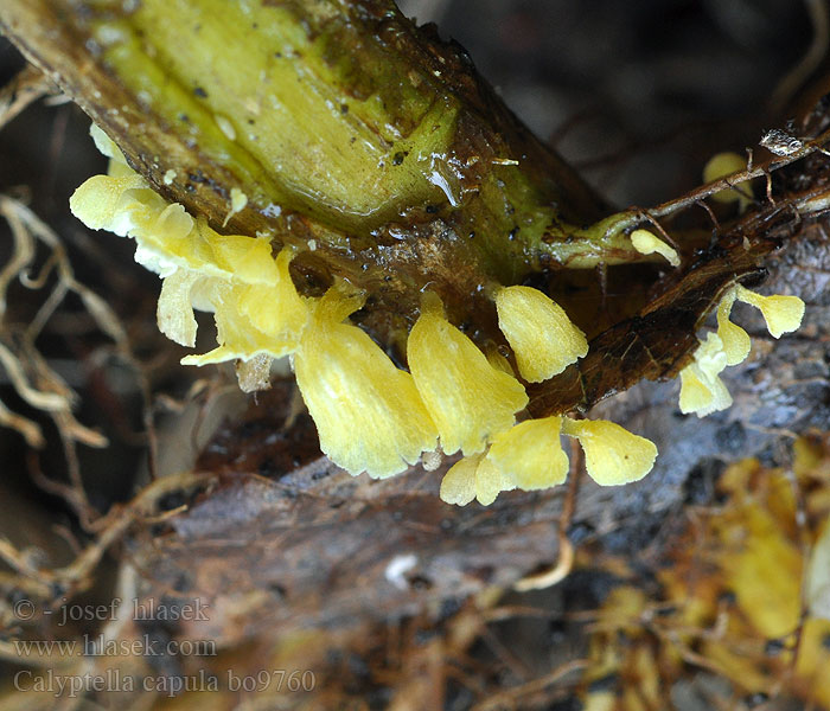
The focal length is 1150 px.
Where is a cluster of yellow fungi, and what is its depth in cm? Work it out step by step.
Location: (361, 370)
Edges: (70, 204), (651, 465)
Size in pixels = √((651 - 70)² + (465 - 204)²) = 637 px
Physical size ≈ 2.4 cm
Distance from the camera = focal length × physical size / size in pixels = 1150 × 2.4 / 637 = 4.3 cm
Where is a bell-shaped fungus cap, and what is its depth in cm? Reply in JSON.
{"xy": [358, 395], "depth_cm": 4.4}
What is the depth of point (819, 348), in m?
0.051
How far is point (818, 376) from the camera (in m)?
0.052
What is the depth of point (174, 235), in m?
0.041
